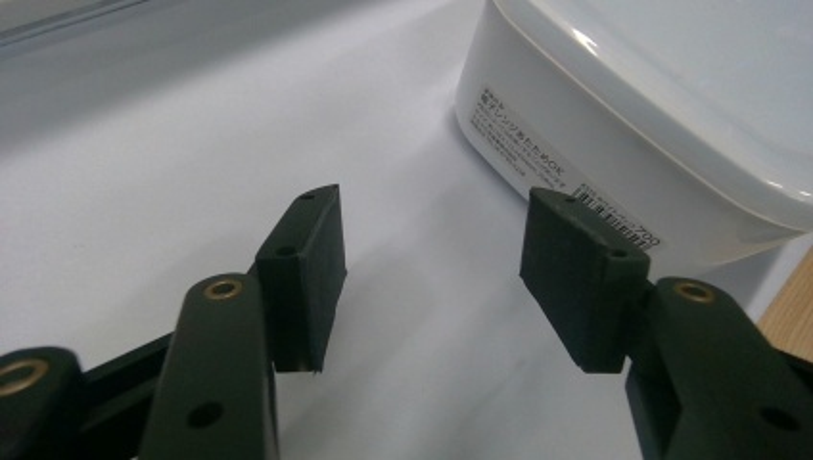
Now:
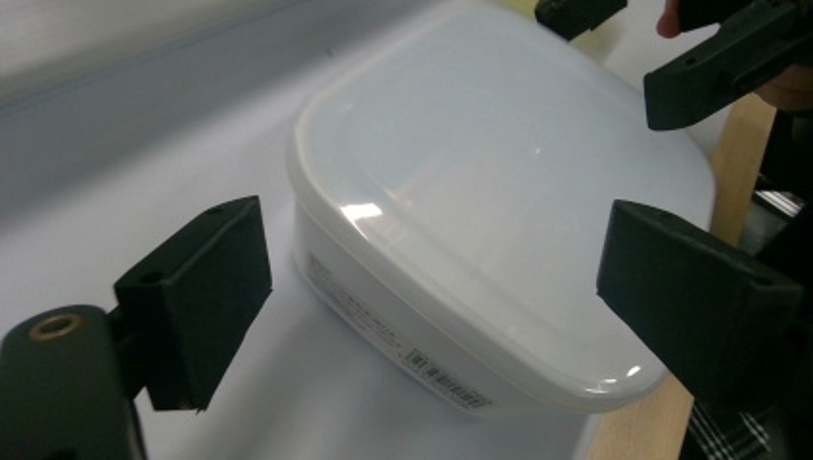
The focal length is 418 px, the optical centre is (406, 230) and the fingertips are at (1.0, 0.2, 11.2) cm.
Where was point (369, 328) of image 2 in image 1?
[531, 171]
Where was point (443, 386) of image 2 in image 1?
[608, 227]
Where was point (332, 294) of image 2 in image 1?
[497, 137]
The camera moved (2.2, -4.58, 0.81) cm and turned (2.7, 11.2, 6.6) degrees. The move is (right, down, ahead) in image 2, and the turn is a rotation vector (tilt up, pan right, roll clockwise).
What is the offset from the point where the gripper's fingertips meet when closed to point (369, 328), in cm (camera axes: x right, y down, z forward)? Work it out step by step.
In image 1: (531, 171)
Lens distortion: small
With the camera's turn undone = (531, 171) rotated by (-2.7, -11.2, -6.6) degrees = (439, 184)
Disparity in y = 184 - 328 = -144 px
Pixels from centre = 184 - 230 = -46 px
Depth = (focal length * move down - pixels from centre * move ahead) / disparity = (418 * (-4.58) - (-46) * 0.81) / (-144) = (-1914.44 - (-37.26)) / (-144) = -1877.18 / (-144) = 13.0 cm
Right of the camera = (x - centre x) * depth / focal length = (369 - 406) * 13.0 / 418 = -1.2 cm
Down from the camera = (y - centre y) * depth / focal length = (328 - 230) * 13.0 / 418 = 3.0 cm
From the fingertips = (right, down, depth) - fingertips = (-1.2, 3.0, 13.0) - (1.0, 0.2, 11.2) = (-2.2, 2.8, 1.8) cm
Would closing now pinch that exact spot? no
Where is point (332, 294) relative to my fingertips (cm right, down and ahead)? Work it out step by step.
In image 1: (497, 137)
Lens distortion: small
With the camera's turn undone = (497, 137) rotated by (-2.7, -11.2, -6.6) degrees = (404, 154)
Disparity in y = 154 - 294 = -140 px
Pixels from centre = 154 - 230 = -76 px
Depth = (focal length * move down - pixels from centre * move ahead) / disparity = (418 * (-4.58) - (-76) * 0.81) / (-140) = (-1914.44 - (-61.56)) / (-140) = -1852.88 / (-140) = 13.2 cm
Right of the camera = (x - centre x) * depth / focal length = (332 - 406) * 13.2 / 418 = -2.3 cm
Down from the camera = (y - centre y) * depth / focal length = (294 - 230) * 13.2 / 418 = 2.0 cm
From the fingertips = (right, down, depth) - fingertips = (-2.3, 2.0, 13.2) - (1.0, 0.2, 11.2) = (-3.3, 1.8, 2.0) cm
Would closing now pinch that exact spot? no
